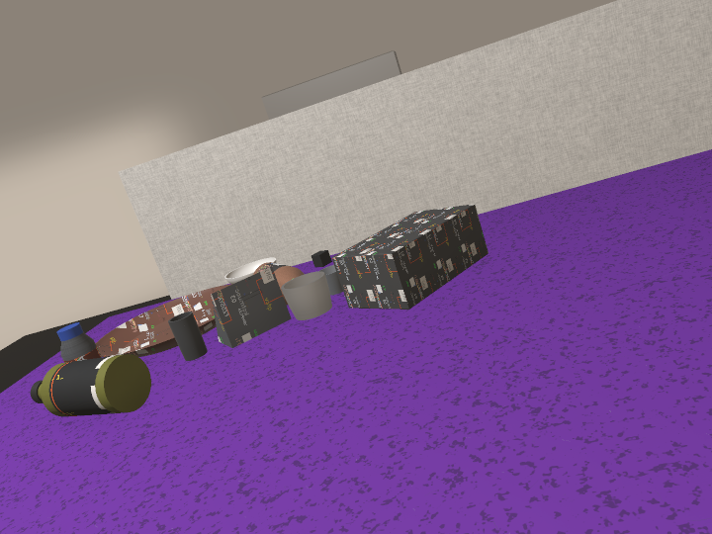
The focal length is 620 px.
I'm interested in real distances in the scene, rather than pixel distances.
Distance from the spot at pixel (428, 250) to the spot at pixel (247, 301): 0.255 m
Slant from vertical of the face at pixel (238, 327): 0°
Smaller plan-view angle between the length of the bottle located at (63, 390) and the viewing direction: 60°
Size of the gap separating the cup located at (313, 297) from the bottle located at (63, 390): 0.202 m
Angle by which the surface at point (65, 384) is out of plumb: 36°
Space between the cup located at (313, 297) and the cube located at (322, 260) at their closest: 0.219 m
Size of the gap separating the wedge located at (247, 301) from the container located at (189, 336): 0.022 m
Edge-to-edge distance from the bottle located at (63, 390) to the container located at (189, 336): 0.084 m
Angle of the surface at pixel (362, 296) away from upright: 0°
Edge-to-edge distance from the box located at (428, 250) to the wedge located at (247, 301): 0.092 m
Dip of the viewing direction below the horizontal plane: 14°
